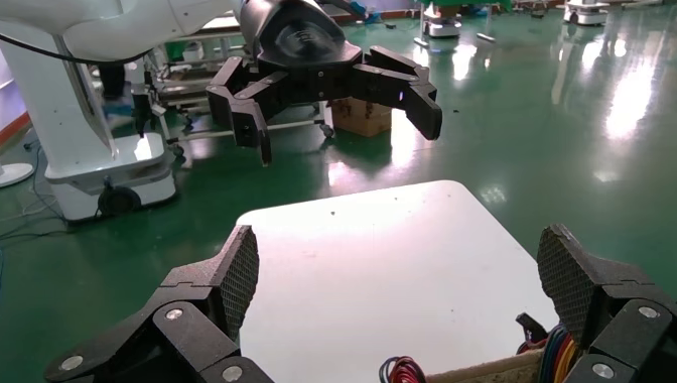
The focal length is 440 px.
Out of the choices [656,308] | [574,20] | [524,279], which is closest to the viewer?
[656,308]

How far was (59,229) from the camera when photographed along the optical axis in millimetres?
2202

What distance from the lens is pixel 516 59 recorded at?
167.37 inches

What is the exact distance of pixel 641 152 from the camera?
8.265 ft

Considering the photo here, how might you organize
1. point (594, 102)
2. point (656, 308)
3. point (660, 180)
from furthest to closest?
point (594, 102)
point (660, 180)
point (656, 308)

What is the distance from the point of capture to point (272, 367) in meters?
0.630

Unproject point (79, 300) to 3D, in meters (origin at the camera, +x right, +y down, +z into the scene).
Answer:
(-1.015, 0.431, 1.760)

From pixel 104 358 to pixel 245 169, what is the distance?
2.582 metres

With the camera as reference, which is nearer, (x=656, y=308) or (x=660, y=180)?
(x=656, y=308)

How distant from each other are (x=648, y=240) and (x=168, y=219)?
2242 millimetres

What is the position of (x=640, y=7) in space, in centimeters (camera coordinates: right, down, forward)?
(440.3, -268.8, 622.3)

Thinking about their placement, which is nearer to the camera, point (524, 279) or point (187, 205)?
point (524, 279)

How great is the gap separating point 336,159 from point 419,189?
1635 mm

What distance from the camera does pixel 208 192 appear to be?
7.976 ft

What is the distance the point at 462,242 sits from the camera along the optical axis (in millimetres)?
862

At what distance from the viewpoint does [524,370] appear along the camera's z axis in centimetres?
33.0

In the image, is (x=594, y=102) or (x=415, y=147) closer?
(x=415, y=147)

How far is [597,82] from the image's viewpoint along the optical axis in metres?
3.572

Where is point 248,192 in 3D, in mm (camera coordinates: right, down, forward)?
(-481, 6, 2406)

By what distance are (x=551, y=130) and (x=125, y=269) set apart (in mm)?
2605

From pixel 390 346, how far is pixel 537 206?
5.697ft

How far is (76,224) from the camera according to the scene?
222.8cm

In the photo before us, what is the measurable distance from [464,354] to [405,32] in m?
5.285
